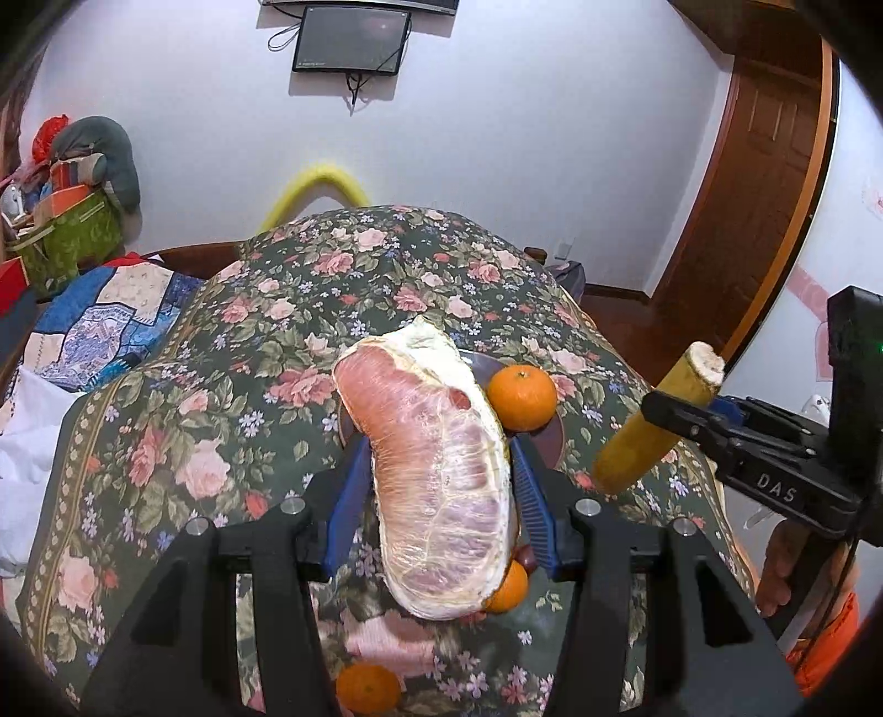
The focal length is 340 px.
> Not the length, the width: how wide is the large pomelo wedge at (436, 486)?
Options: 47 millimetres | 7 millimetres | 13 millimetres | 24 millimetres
47 millimetres
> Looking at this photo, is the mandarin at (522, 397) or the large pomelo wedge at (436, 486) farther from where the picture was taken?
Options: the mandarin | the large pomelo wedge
the mandarin
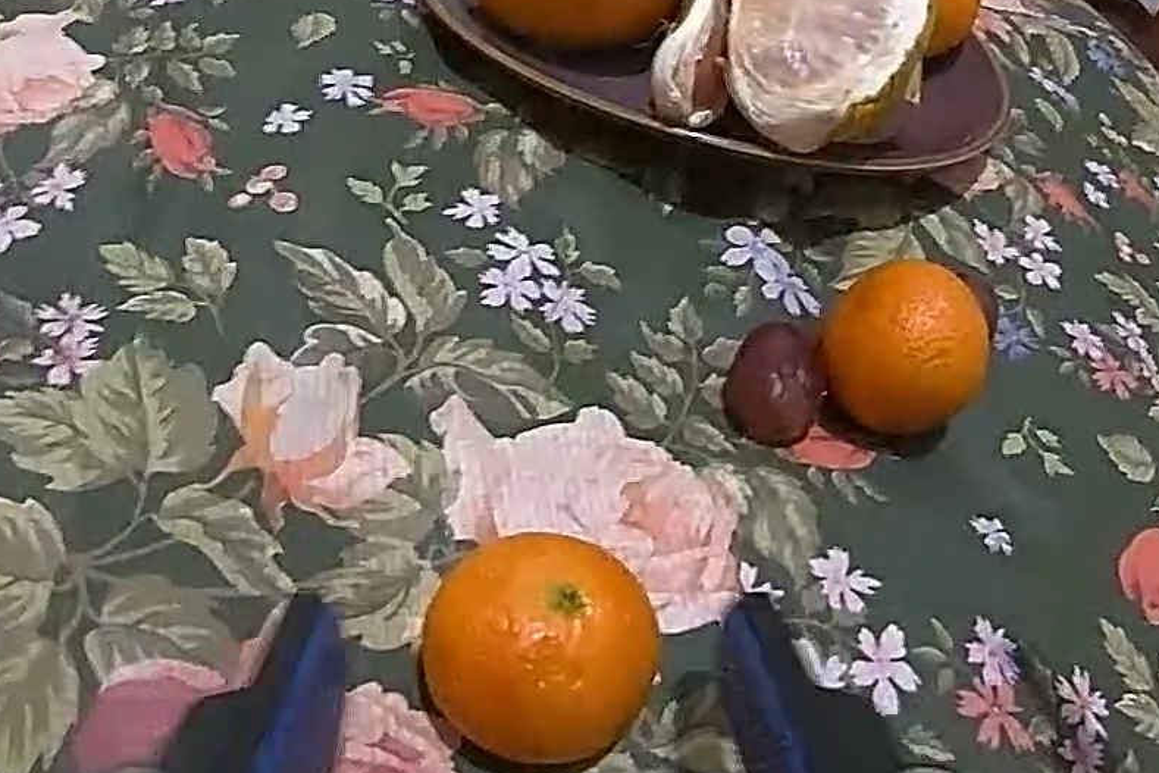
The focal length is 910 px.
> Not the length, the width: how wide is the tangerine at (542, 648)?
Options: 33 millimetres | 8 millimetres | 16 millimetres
33 millimetres
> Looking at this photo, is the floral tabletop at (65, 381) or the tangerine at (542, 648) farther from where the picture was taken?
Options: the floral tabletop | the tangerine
the floral tabletop
